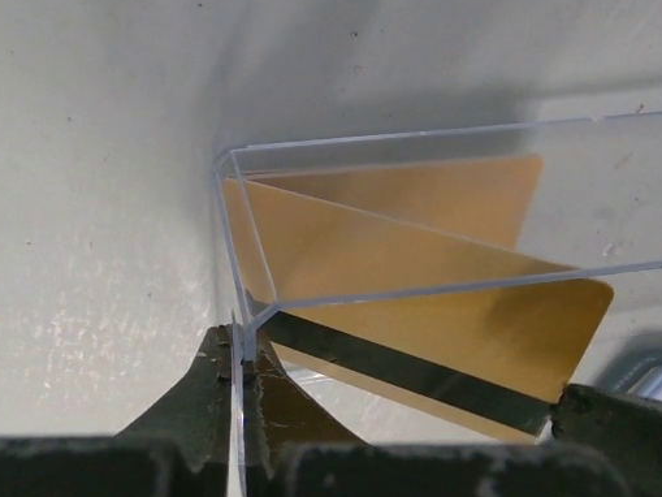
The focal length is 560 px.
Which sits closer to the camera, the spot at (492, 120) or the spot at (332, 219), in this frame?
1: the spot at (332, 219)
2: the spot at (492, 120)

1

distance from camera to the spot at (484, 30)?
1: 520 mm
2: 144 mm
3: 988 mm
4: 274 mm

2

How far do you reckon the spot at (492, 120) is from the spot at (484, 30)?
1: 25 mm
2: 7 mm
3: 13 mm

1

